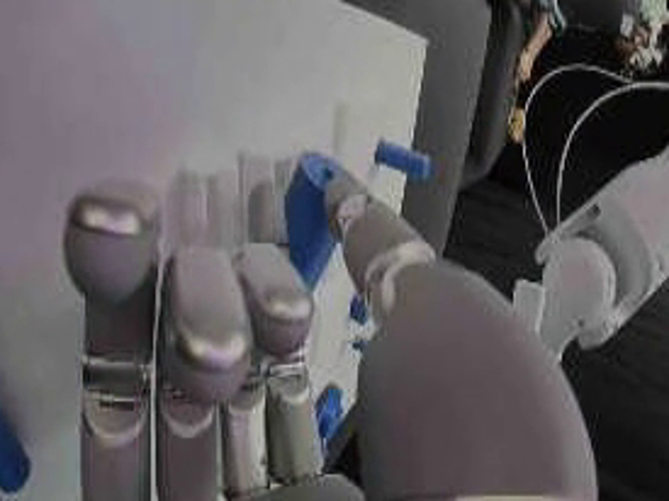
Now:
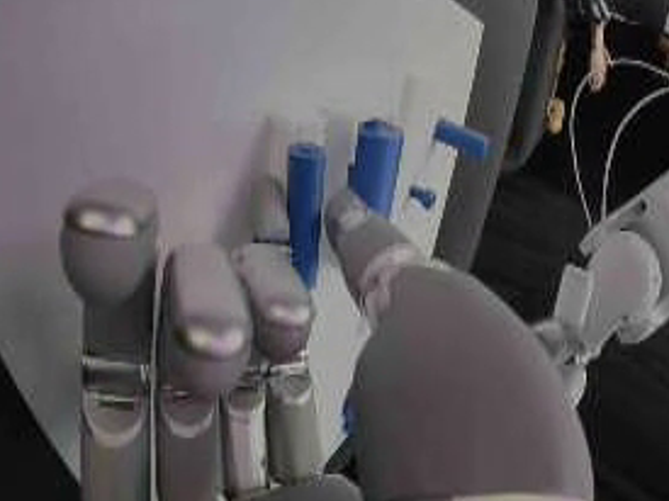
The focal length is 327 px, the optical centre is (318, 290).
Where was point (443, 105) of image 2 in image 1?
[388, 128]
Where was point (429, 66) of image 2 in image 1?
[369, 94]
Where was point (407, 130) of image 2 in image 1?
[344, 159]
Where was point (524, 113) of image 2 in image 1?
[483, 124]
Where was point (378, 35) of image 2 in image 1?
[311, 71]
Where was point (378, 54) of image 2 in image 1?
[312, 90]
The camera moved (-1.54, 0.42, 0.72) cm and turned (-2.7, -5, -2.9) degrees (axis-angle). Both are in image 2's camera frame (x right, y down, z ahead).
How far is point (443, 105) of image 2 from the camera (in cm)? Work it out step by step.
In image 1: (388, 128)
Lens distortion: too large to triangulate
Estimated depth ~ 24.0 cm
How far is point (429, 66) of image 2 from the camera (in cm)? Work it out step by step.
In image 1: (369, 94)
Lens distortion: too large to triangulate
Estimated depth ~ 19.6 cm
